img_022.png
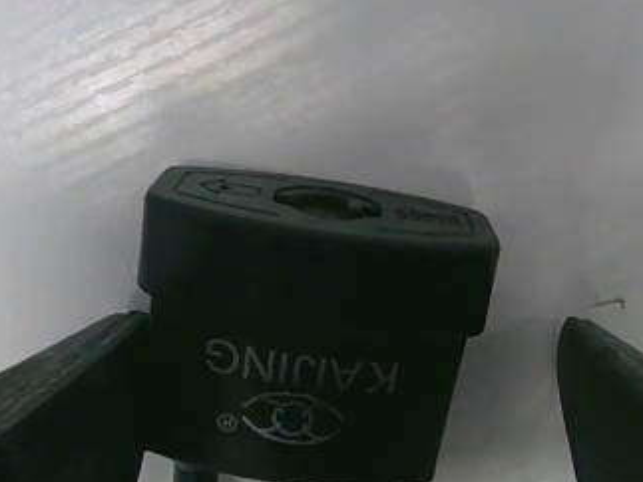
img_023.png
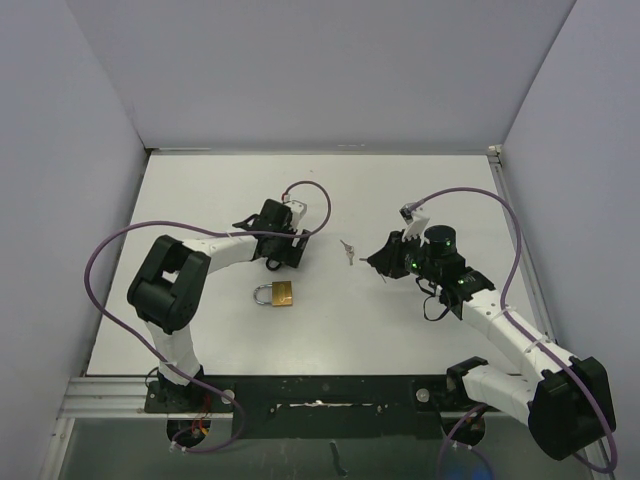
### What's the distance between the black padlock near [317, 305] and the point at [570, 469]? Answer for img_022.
75 millimeters

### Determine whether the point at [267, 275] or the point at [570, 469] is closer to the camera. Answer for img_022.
the point at [267, 275]

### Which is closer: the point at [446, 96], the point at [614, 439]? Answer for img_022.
the point at [614, 439]

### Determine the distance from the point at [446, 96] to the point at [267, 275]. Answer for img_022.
48 millimeters

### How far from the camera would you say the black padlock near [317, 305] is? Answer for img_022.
119 millimeters

